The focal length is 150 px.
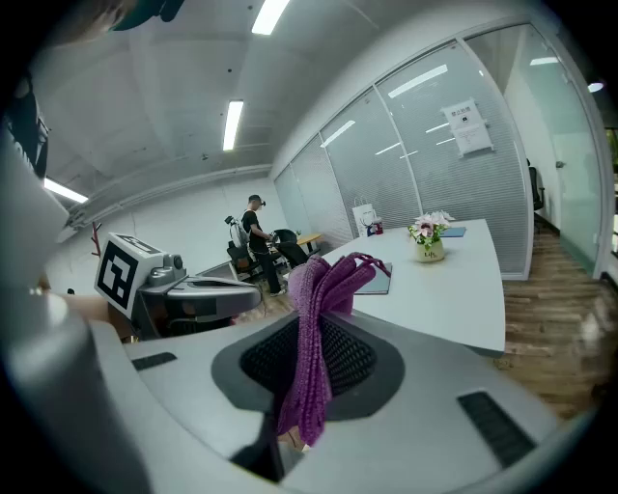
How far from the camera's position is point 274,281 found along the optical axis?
2.481 meters

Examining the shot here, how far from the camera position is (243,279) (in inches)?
135.78

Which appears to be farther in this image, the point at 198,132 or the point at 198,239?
the point at 198,239

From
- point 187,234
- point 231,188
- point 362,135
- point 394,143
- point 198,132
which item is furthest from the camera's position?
point 231,188

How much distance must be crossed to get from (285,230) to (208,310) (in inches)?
45.97

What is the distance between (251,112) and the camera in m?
2.059

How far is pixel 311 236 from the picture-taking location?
2.572 m

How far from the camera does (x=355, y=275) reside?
4.59 inches

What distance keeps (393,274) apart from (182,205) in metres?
4.414

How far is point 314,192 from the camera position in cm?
276.1

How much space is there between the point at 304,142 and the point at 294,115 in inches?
25.74

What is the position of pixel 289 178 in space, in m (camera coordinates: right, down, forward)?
(-0.530, -1.541, 3.327)

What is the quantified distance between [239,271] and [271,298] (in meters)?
1.425

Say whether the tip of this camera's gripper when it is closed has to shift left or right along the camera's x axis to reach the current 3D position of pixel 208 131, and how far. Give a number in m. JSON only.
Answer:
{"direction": "left", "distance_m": 1.950}

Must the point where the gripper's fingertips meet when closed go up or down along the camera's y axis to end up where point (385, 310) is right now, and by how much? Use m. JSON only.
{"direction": "down", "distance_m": 0.133}

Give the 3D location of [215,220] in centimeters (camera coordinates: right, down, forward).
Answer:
(-245.6, -57.6, 334.6)

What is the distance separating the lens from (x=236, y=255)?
3.307m

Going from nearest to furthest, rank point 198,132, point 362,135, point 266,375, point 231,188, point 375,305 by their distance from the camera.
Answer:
point 266,375 < point 375,305 < point 362,135 < point 198,132 < point 231,188

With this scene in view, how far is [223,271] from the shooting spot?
3.353 m

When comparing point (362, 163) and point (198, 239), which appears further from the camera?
point (198, 239)

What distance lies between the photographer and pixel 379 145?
1446 millimetres

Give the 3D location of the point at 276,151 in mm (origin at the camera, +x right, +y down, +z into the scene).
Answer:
(-889, -2342, 3349)

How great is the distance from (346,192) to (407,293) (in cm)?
201.1

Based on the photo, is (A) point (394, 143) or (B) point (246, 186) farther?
(B) point (246, 186)

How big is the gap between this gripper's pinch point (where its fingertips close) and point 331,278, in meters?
0.034

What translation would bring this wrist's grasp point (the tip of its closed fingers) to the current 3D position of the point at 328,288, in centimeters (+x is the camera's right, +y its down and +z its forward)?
(2.1, -1.7, 0.2)

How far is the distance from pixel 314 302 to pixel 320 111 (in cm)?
280.3
